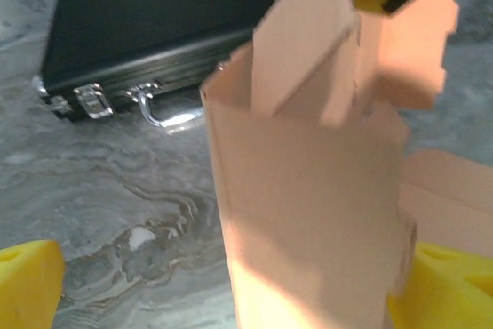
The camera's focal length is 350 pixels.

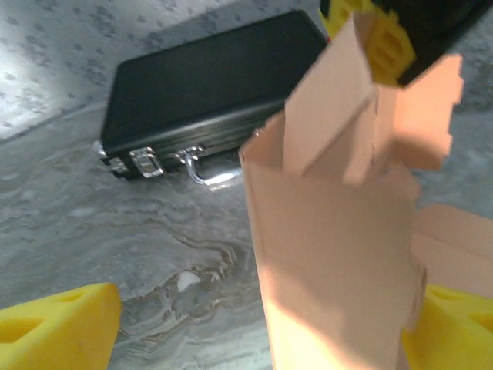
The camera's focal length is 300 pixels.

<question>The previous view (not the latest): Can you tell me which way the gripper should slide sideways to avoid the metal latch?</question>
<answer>Right.</answer>
